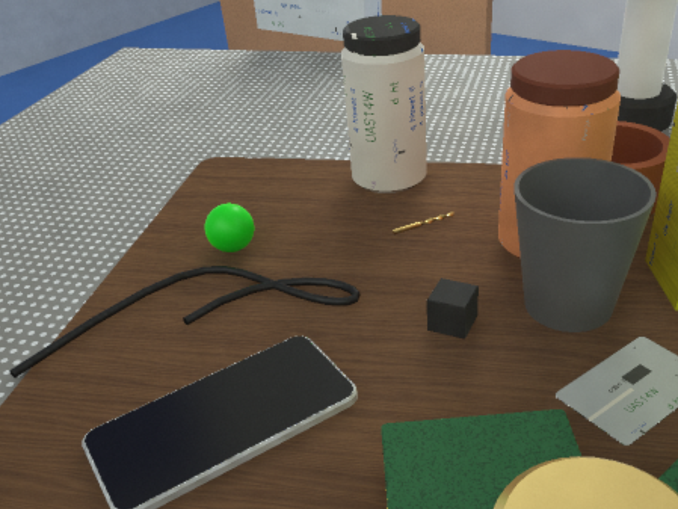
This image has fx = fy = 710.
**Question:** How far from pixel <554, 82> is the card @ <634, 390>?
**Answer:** About 20.4 cm.

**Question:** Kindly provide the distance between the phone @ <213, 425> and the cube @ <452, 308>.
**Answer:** About 17.0 cm.

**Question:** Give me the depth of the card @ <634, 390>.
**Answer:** About 42.0 cm.

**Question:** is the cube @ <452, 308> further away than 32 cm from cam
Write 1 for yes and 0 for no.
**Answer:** 1

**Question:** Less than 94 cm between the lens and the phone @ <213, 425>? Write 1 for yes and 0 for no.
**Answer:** 1

